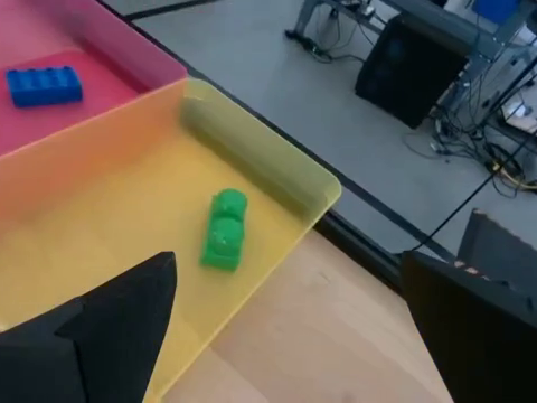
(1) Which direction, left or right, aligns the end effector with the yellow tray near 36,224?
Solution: left
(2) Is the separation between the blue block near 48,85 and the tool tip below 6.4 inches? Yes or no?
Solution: No
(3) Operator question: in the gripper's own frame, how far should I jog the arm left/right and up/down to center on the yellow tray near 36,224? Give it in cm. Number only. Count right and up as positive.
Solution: -18.1, -5.9
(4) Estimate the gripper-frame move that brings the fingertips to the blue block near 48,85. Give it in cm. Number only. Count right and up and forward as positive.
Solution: -21.0, 4.0, 27.0
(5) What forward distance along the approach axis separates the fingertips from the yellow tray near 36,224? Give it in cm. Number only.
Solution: 16.3
